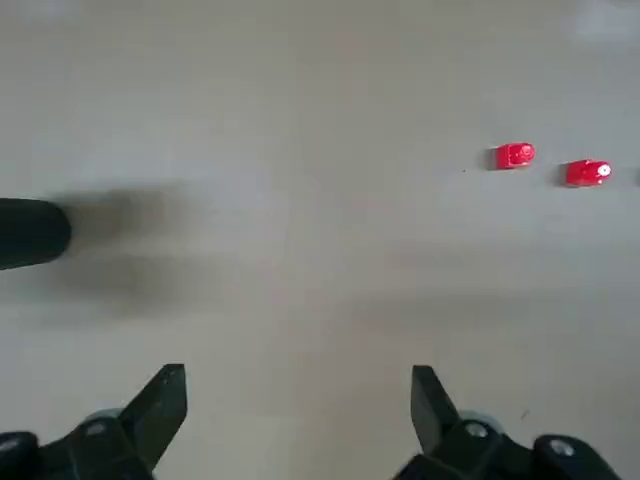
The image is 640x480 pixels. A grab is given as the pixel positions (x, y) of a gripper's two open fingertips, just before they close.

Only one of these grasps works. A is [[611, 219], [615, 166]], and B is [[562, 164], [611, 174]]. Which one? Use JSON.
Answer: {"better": "B", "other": "misses"}

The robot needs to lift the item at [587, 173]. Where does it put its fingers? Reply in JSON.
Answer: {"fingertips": [[585, 146], [586, 200]]}

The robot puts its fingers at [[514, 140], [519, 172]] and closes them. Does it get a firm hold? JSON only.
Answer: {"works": true}

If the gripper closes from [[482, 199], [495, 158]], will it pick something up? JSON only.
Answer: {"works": false, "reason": "finger_hits_object"}

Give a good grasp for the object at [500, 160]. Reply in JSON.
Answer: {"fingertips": [[484, 151], [536, 161]]}

